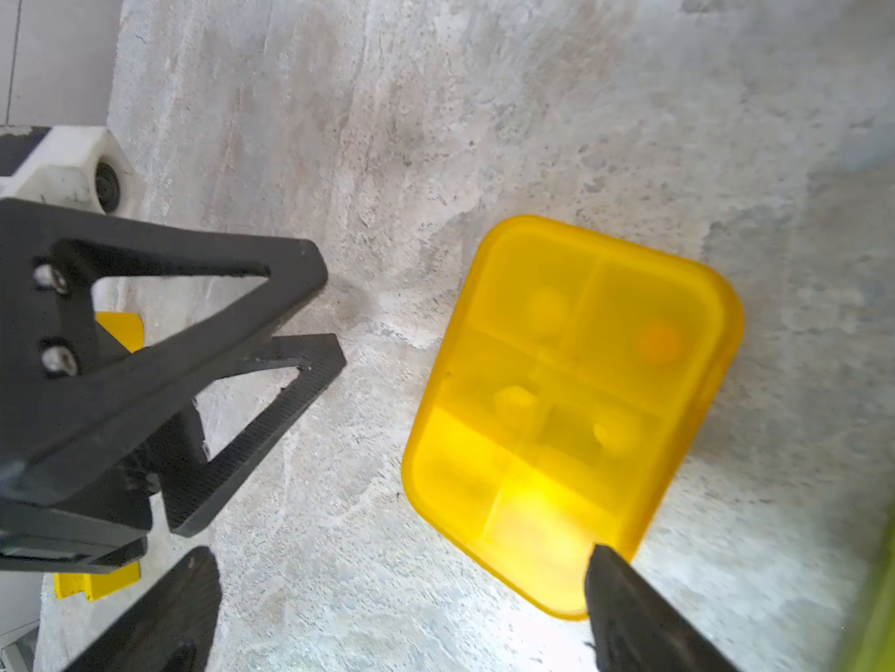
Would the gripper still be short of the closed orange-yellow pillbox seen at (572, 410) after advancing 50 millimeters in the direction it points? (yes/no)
no
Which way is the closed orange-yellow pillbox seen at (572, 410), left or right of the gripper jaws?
right
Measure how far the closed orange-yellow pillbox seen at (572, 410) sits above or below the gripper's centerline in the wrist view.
up by 14 millimeters
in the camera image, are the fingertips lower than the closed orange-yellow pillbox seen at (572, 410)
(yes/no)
yes
